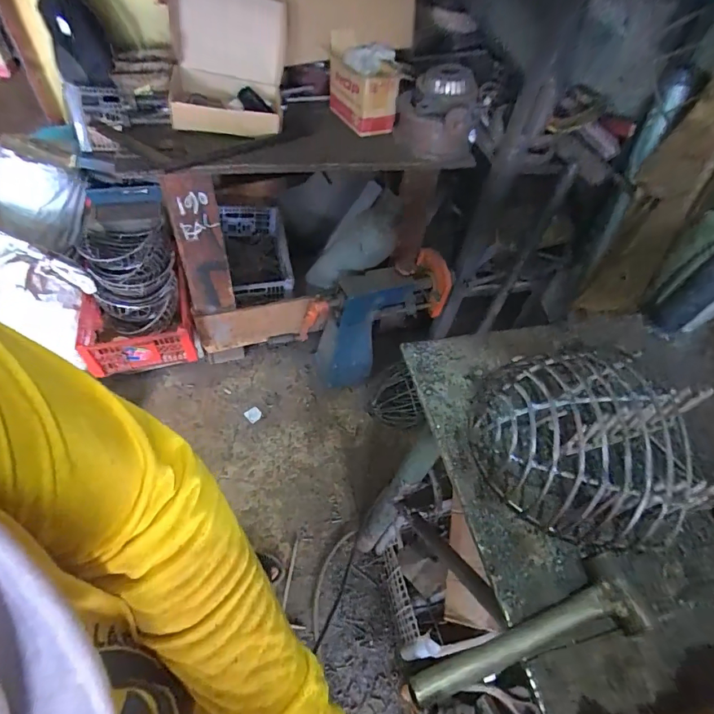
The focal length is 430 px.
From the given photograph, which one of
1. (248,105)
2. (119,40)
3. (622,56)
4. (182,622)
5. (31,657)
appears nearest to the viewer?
(31,657)

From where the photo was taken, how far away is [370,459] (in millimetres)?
1459

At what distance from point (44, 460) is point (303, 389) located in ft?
4.530

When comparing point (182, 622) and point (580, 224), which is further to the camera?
point (580, 224)

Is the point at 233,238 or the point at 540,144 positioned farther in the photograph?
the point at 233,238

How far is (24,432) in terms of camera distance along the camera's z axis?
0.645ft

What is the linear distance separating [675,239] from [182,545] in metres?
1.271

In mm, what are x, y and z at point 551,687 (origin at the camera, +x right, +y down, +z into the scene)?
(176, 299, 390)

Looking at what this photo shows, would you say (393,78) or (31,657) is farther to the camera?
(393,78)

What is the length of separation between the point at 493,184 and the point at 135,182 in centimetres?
118.3

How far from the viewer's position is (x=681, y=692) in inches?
15.66

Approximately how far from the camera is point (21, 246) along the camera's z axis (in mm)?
1256

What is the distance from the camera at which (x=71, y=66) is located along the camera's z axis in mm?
1367

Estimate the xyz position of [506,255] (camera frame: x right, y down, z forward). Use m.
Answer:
(0.486, -0.330, 1.408)

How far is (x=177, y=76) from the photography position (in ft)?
3.909

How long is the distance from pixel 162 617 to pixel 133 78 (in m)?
1.535

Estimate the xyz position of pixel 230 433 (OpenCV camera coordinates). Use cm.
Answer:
(-43.1, 26.0, 146.9)

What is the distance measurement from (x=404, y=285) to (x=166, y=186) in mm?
729

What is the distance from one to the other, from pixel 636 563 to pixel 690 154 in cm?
92.0

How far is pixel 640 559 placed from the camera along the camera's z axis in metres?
0.473

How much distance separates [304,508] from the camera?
52.99 inches

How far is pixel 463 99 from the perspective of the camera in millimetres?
1057

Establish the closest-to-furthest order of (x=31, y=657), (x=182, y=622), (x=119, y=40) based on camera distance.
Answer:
(x=31, y=657), (x=182, y=622), (x=119, y=40)
